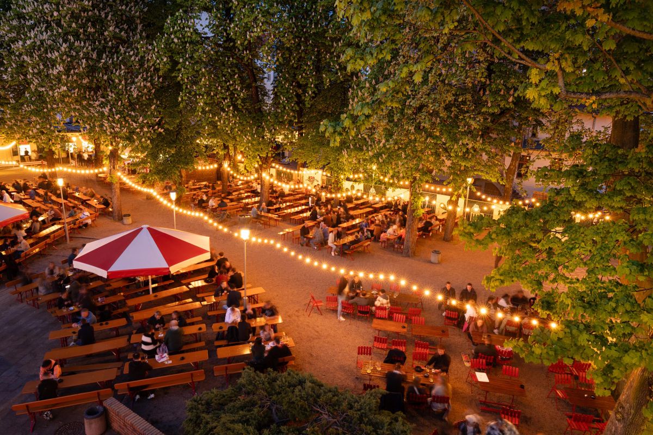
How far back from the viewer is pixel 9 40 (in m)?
18.8

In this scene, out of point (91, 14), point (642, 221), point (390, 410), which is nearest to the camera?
point (642, 221)

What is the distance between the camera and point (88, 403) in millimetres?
8859

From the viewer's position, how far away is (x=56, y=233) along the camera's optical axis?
17812 mm

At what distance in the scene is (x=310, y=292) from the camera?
14.4 metres

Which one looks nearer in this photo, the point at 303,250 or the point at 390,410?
the point at 390,410

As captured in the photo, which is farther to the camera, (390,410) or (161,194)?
(161,194)

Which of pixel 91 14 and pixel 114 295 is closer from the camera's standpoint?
pixel 114 295

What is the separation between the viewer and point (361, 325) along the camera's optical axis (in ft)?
40.6

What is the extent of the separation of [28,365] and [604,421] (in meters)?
13.6

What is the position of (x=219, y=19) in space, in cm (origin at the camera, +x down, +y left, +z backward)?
(-938, 506, -1855)

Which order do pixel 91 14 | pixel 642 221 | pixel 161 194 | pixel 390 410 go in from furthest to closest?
pixel 161 194
pixel 91 14
pixel 390 410
pixel 642 221

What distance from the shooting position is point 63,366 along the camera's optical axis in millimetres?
10016

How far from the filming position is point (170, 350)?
10000 mm

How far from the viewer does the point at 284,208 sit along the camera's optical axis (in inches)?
987

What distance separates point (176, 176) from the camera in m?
21.8

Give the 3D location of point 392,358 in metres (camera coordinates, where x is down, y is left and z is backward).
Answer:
(3.53, -1.65, -9.80)

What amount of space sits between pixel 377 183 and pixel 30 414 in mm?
16568

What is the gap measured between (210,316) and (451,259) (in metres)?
11.2

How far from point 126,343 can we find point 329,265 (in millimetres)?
8777

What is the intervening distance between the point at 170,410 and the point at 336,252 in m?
10.8

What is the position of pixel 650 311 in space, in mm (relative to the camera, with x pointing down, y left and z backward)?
(1208, -4169, -5047)

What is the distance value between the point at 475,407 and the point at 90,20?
844 inches
